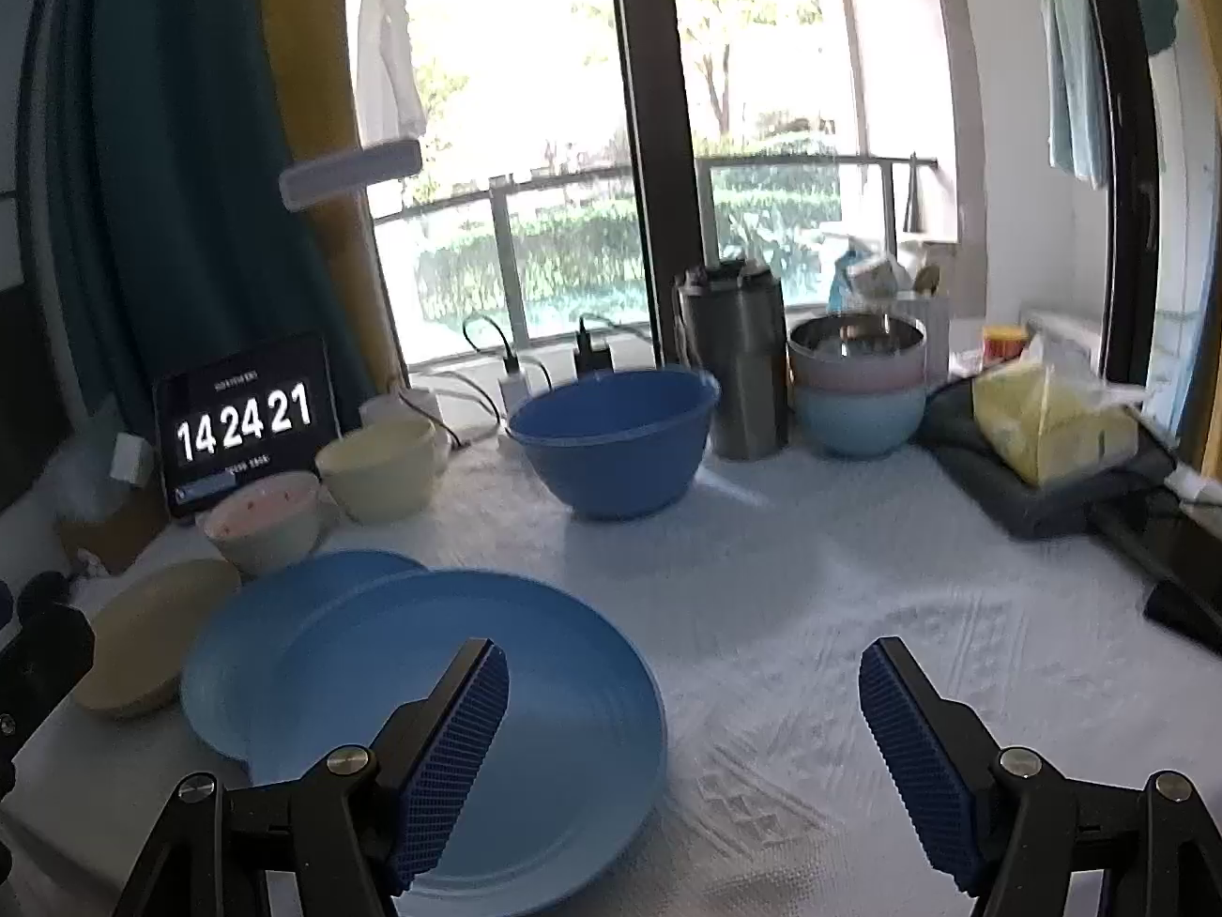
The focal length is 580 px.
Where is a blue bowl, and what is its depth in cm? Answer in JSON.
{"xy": [615, 445], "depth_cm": 37.3}
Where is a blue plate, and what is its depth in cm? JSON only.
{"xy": [573, 771], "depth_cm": 23.4}
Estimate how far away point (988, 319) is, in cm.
216.1
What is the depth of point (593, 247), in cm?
202.6
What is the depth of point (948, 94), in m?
1.721
